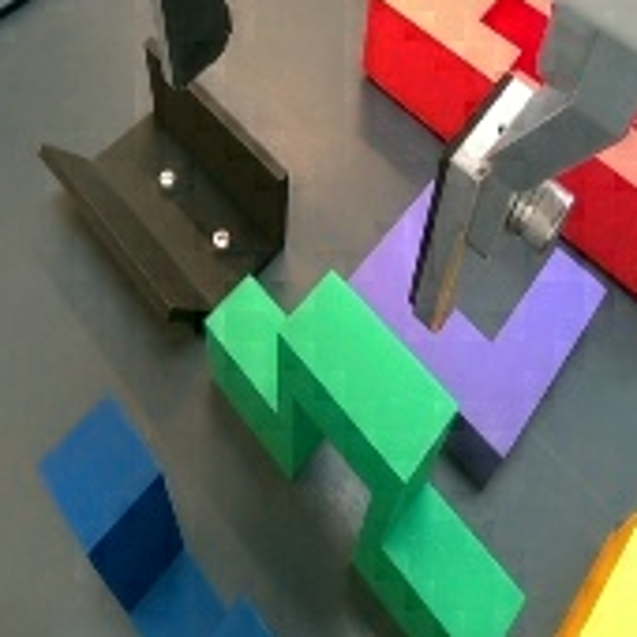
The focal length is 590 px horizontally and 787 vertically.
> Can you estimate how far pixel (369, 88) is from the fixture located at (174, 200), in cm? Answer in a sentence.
The straight-line distance between the fixture located at (174, 200) and pixel (369, 88) is 15.3 cm.
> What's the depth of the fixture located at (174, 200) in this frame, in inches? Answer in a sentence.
Seen from the camera, the fixture located at (174, 200) lies at a depth of 13.9 in.
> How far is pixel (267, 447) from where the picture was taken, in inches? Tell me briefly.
The distance between the lens and pixel (267, 447) is 11.7 in.
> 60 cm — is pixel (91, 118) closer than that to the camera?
Yes
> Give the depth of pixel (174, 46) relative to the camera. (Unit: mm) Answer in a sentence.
Relative to the camera, pixel (174, 46) sits at a depth of 169 mm.
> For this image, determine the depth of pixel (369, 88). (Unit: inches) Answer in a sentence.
In this image, the depth of pixel (369, 88) is roughly 16.2 in.
